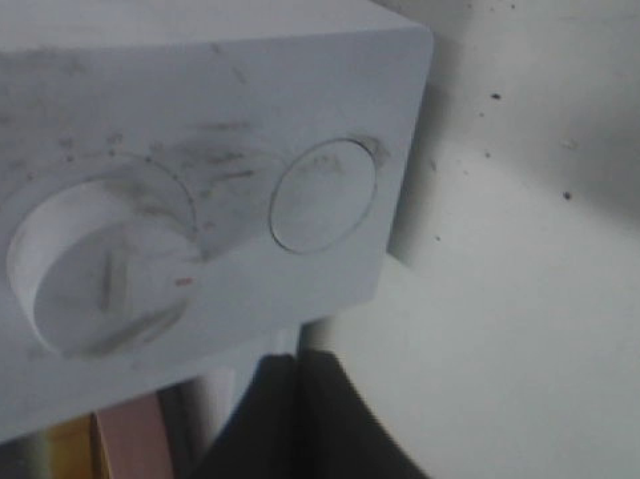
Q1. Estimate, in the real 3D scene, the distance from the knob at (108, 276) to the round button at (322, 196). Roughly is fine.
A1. approx. 7 cm

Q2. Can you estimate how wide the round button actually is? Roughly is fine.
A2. approx. 3 cm

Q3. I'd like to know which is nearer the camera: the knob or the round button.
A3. the knob

